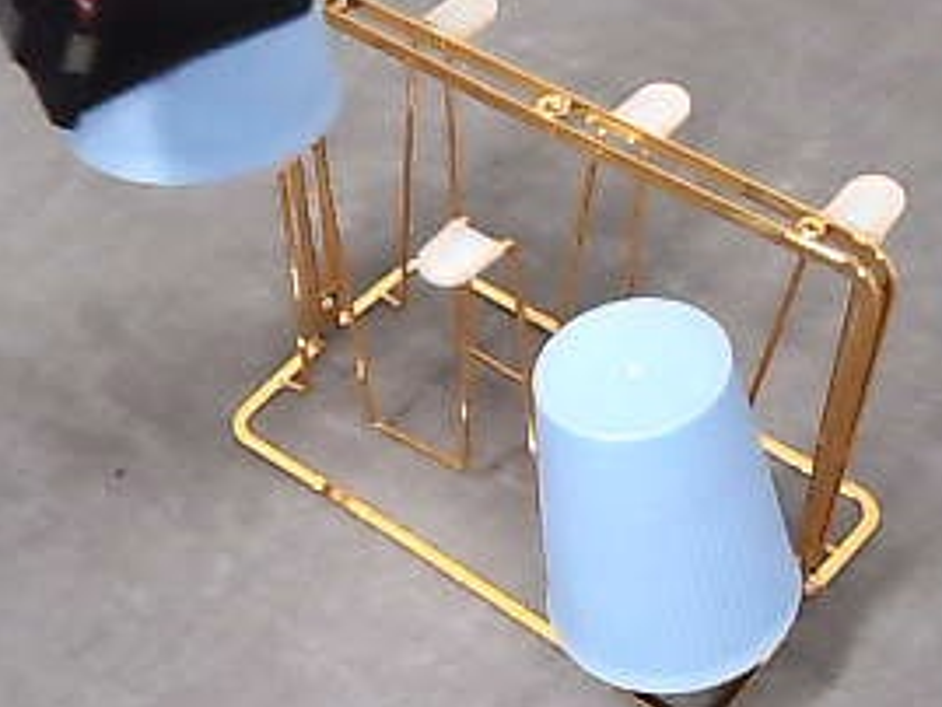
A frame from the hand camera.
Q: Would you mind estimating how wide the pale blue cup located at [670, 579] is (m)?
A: roughly 0.066 metres
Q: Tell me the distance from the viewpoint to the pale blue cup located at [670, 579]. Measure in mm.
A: roughly 464 millimetres
